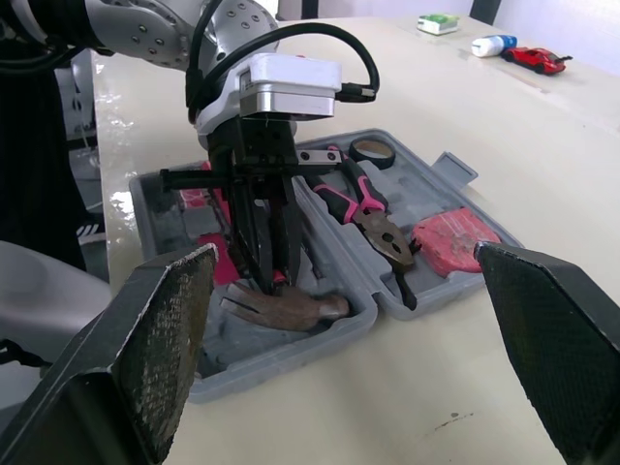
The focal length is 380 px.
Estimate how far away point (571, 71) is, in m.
0.591
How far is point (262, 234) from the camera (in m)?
0.232
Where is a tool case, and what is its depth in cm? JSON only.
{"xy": [244, 354], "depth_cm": 20.9}
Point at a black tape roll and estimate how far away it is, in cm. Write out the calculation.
Pixel: (371, 149)
Opposite edges: (350, 144), (394, 158)
Apparent span = √((394 − 350)² + (158 − 144)²) = 46 px
Physical span ≈ 4.3 cm
Depth = focal length × physical span / apparent span = 380 × 4.3 / 46 = 35.5 cm
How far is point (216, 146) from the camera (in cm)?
24.1
